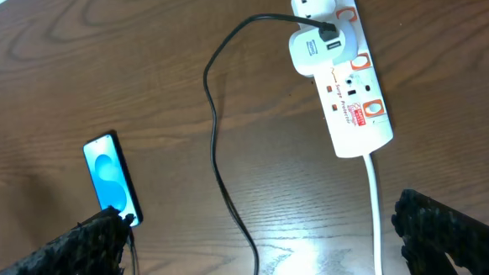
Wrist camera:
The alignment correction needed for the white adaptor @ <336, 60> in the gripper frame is 9.0 cm right and 1.1 cm up.
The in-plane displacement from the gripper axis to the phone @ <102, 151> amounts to 24.7 cm left and 16.2 cm down.
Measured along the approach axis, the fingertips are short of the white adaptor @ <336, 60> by 21.4 cm.
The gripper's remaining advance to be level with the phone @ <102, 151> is 32.0 cm.
